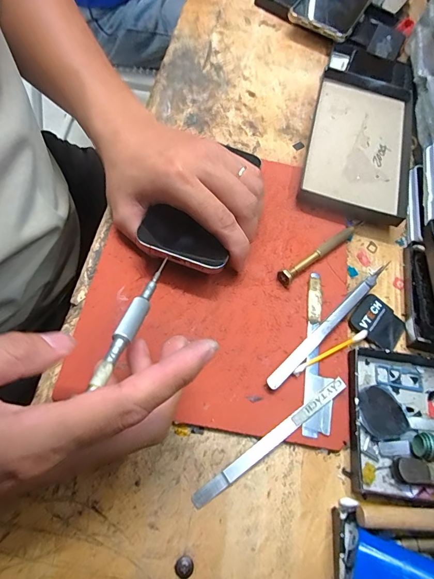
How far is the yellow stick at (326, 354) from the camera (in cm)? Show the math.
Edge pixels: (293, 374), (367, 332)
Physical size across the line of sight ≈ 6.6 cm
Apparent size = √((367 - 293)² + (374 - 332)²) = 85 px
Focal length ≈ 360 px
Depth = focal length × physical size / apparent size = 360 × 6.6 / 85 = 28.0 cm
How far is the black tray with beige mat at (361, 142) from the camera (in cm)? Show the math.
Edge pixels: (375, 92), (348, 216)
Physical size across the line of sight ≈ 12.9 cm
Apparent size = √((375 - 348)² + (216 - 92)²) = 127 px
Depth = focal length × physical size / apparent size = 360 × 12.9 / 127 = 36.6 cm
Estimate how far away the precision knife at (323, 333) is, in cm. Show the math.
Edge pixels: (385, 265), (268, 388)
Physical size across the line of sight ≈ 13.3 cm
Apparent size = √((385 - 268)² + (388 - 265)²) = 170 px
Depth = focal length × physical size / apparent size = 360 × 13.3 / 170 = 28.2 cm
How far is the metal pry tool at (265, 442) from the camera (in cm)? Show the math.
Edge pixels: (193, 504), (344, 382)
Physical size across the line of sight ≈ 13.2 cm
Apparent size = √((344 - 193)² + (504 - 382)²) = 194 px
Depth = focal length × physical size / apparent size = 360 × 13.2 / 194 = 24.5 cm
